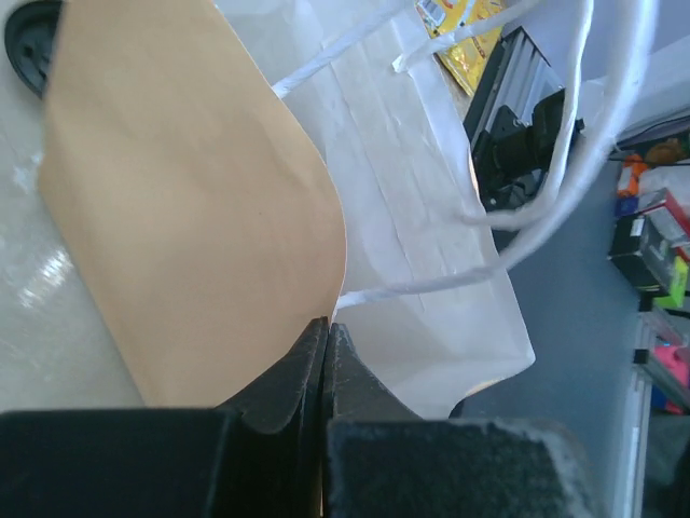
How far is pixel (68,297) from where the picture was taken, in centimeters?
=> 31.5 cm
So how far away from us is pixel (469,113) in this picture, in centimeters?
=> 64.3 cm
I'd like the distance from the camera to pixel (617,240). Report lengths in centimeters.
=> 80.6 cm
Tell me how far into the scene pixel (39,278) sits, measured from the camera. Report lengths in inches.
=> 12.1 in
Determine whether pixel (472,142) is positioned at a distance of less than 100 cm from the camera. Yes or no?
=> yes
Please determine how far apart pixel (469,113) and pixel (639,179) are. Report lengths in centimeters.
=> 47.6 cm
